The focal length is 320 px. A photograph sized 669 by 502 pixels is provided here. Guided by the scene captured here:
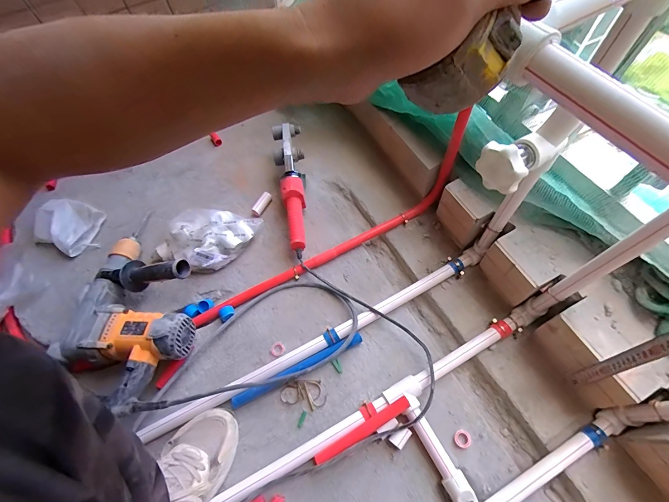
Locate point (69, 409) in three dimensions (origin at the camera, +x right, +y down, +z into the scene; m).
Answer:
(-0.190, 0.114, 0.230)

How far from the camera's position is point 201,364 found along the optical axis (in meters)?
0.63

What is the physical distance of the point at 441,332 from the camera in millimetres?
665

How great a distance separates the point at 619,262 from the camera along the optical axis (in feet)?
1.34

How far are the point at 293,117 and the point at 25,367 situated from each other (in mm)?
828

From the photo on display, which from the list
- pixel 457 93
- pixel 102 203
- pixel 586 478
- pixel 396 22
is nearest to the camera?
pixel 396 22

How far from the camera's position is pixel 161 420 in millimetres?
564

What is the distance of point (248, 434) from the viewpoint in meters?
0.57

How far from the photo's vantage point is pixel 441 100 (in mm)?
189

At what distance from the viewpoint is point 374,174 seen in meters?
0.86

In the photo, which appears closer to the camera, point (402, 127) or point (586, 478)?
point (586, 478)

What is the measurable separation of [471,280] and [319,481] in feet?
1.54

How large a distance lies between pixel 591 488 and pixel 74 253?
1100 millimetres

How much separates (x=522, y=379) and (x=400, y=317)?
0.792 ft

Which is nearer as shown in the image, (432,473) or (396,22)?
(396,22)

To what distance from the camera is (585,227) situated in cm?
52.3

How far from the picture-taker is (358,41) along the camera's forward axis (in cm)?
15.0

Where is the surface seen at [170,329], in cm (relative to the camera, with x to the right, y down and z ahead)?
(-28.8, 13.8, 56.3)

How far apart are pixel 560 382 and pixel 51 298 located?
41.19 inches

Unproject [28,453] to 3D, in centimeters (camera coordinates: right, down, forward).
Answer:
(-18.4, 12.2, 19.2)

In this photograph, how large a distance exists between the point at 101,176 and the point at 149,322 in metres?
0.44

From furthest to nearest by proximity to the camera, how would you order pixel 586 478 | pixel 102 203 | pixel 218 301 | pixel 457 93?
pixel 102 203
pixel 218 301
pixel 586 478
pixel 457 93

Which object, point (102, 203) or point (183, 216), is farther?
point (102, 203)
